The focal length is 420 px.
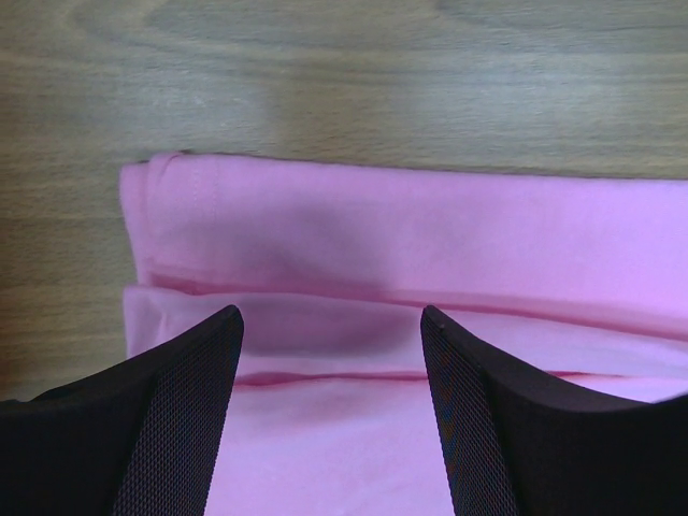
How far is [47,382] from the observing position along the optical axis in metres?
0.176

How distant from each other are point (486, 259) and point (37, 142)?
0.172 metres

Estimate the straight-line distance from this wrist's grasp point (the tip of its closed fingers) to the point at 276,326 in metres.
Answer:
0.028

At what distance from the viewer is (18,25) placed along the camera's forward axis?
5.27 inches

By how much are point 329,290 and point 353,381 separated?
0.044 m

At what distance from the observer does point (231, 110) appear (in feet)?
0.483

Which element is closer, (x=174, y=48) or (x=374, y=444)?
(x=174, y=48)

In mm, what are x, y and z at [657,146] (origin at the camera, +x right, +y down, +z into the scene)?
(122, -46, 164)

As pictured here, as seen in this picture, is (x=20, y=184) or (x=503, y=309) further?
(x=503, y=309)

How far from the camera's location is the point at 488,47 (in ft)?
0.484

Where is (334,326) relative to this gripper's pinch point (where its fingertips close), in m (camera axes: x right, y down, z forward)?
(0.002, 0.007, 0.021)

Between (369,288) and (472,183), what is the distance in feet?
0.189

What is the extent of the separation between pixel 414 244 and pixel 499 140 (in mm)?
51

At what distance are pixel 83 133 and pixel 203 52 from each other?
0.168ft

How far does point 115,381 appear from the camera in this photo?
82 mm

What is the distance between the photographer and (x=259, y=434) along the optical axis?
0.616ft

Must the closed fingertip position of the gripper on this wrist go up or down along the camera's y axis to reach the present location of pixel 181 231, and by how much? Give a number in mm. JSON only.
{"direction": "up", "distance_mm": 31}

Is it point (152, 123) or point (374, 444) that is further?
point (374, 444)

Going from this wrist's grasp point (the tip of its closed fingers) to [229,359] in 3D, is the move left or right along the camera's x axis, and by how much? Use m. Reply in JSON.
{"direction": "left", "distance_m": 0.031}

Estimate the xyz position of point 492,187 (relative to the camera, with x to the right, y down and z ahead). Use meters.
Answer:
(0.056, -0.029, 0.162)

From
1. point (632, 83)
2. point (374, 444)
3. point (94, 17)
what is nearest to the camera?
point (94, 17)

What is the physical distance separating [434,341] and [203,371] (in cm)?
6.7

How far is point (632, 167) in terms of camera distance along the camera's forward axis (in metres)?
0.166

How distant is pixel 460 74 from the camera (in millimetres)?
150

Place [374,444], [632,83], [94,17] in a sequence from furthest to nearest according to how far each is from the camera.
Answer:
1. [374,444]
2. [632,83]
3. [94,17]

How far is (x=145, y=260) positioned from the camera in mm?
159

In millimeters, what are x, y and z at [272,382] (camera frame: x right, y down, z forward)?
(-32, 52, 183)
